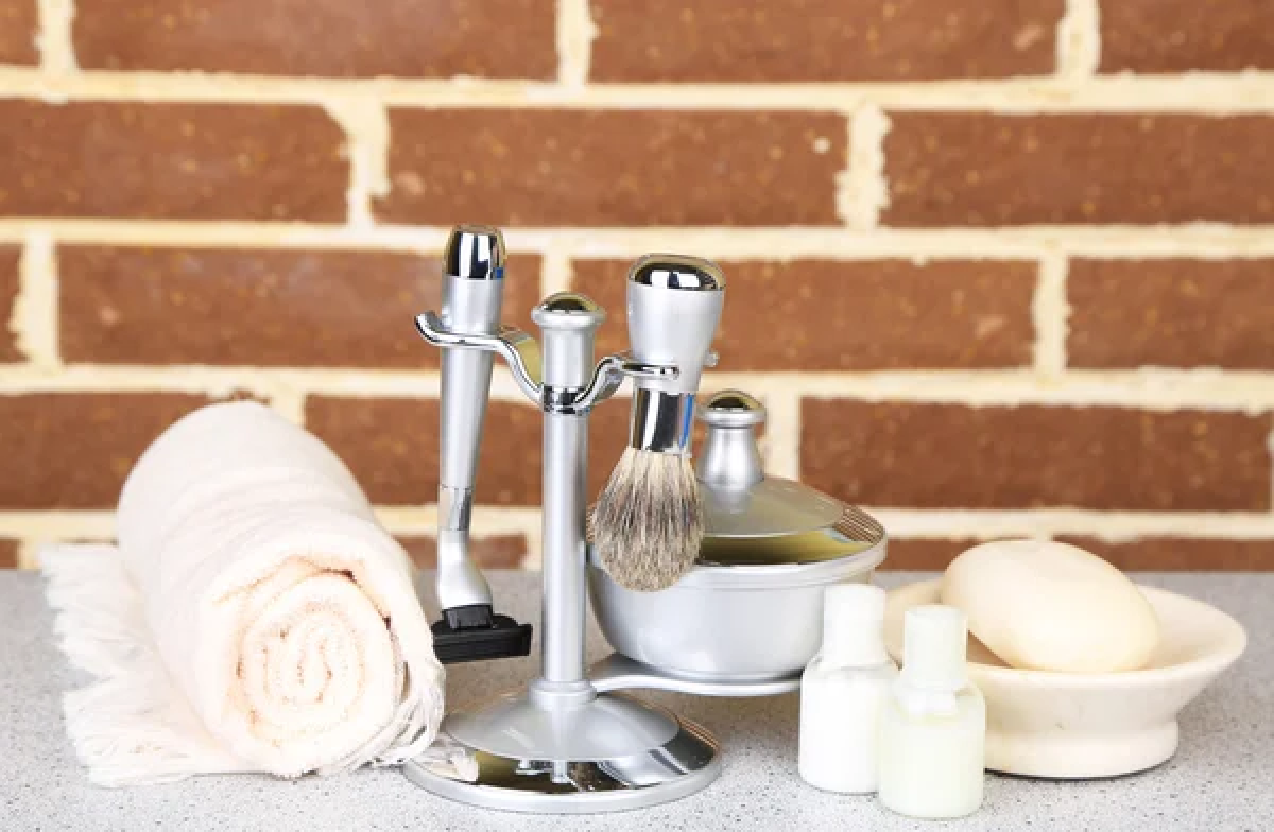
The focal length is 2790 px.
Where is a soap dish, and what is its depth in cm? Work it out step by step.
Pixel: (1090, 699)
Edge pixels: (894, 656), (1243, 648)
Size in pixels = √((1243 − 894)² + (656 − 648)²) = 349 px
Real size ≈ 11.0 cm
Distance from the camera = focal length × real size ÷ size in pixels = 2790 × 11.0 ÷ 349 = 87.9 cm
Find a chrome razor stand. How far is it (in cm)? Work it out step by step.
Pixel: (563, 701)
Edge pixels: (551, 298), (576, 811)
Size in pixels = √((576 − 551)² + (811 − 298)²) = 514 px
Real size ≈ 16.3 cm
Distance from the camera = focal length × real size ÷ size in pixels = 2790 × 16.3 ÷ 514 = 88.5 cm
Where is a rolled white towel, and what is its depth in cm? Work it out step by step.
Pixel: (245, 614)
Edge pixels: (117, 516), (461, 763)
Size in pixels = √((461 − 117)² + (763 − 516)²) = 423 px
Real size ≈ 13.4 cm
Distance from the camera = focal length × real size ÷ size in pixels = 2790 × 13.4 ÷ 423 = 88.4 cm
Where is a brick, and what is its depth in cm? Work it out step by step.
Pixel: (257, 306)
Edge pixels: (62, 306), (534, 302)
Size in pixels = √((534 − 62)² + (306 − 302)²) = 472 px
Real size ≈ 21.3 cm
Distance from the camera = focal length × real size ÷ size in pixels = 2790 × 21.3 ÷ 472 = 125.9 cm
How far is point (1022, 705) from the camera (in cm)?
86.8
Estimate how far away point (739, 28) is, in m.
1.240
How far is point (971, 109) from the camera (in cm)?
124.7
